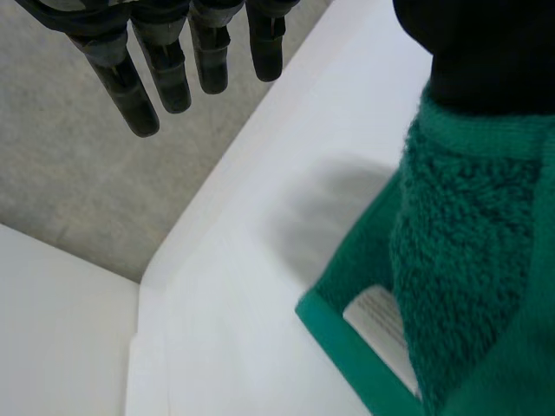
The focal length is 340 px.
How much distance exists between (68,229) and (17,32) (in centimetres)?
27.2

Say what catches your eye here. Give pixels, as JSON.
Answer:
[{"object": "white label", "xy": [381, 322]}]

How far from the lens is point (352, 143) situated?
261mm

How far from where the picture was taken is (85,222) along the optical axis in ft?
1.734

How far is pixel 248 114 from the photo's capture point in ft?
1.833

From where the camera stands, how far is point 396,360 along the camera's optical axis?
0.462 ft

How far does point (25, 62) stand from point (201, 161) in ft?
0.858

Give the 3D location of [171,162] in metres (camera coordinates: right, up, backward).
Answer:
(-0.171, 0.077, -0.543)

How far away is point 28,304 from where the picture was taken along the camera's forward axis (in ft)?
1.247

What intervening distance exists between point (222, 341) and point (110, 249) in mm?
379

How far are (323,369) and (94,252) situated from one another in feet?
1.618

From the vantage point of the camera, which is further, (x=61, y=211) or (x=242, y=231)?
(x=61, y=211)

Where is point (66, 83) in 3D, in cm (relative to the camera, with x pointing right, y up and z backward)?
(-29.1, 17.5, -46.3)

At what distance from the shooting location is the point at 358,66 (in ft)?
1.070

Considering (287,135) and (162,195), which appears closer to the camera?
(287,135)

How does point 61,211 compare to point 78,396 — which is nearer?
point 78,396

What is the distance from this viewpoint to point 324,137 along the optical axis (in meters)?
0.302

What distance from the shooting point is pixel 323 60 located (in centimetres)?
41.7
